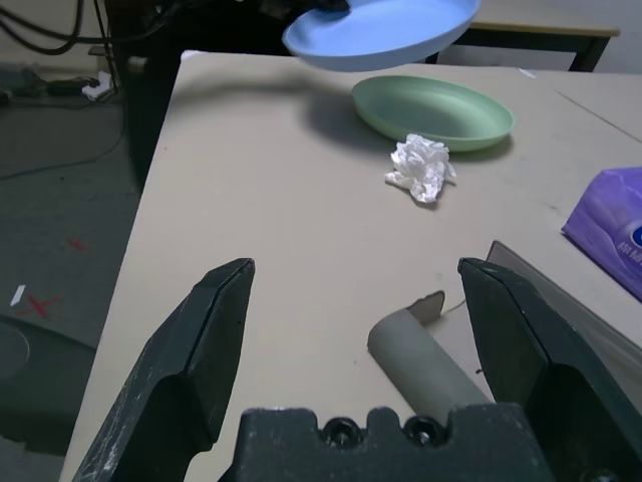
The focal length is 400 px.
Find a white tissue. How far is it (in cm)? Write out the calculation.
Location: (419, 160)
Endpoints: (396, 150), (443, 181)
Apparent size = sqrt((443 - 396)^2 + (181 - 150)^2) = 56 px
Actual size ≈ 4.8 cm
Distance = focal length * actual size / apparent size = 400 * 4.8 / 56 = 34.3 cm
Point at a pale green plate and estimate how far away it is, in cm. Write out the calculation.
Location: (446, 112)
Endpoints: (353, 97), (510, 128)
Apparent size = sqrt((510 - 353)^2 + (128 - 97)^2) = 160 px
Actual size ≈ 17.9 cm
Distance = focal length * actual size / apparent size = 400 * 17.9 / 160 = 44.7 cm
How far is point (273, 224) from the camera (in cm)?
29.4
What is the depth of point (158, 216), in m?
0.287
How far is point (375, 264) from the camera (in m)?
0.272
